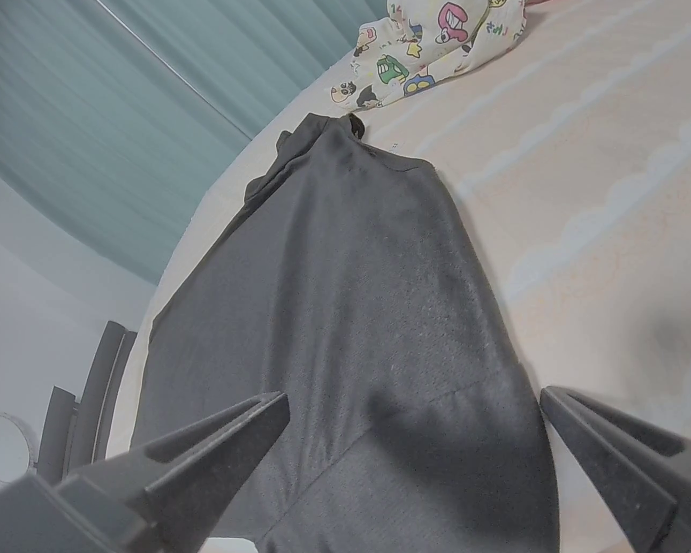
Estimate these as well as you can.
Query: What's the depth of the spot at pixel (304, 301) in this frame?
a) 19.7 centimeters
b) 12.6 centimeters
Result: a
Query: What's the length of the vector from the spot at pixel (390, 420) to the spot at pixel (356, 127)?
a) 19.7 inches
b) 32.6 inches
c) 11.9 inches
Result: c
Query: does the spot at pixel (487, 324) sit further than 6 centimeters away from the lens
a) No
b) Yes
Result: b
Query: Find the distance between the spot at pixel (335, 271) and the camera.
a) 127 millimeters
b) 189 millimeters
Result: b
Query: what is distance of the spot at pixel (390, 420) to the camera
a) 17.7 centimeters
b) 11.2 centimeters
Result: b
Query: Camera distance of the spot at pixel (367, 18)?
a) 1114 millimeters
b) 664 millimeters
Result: a
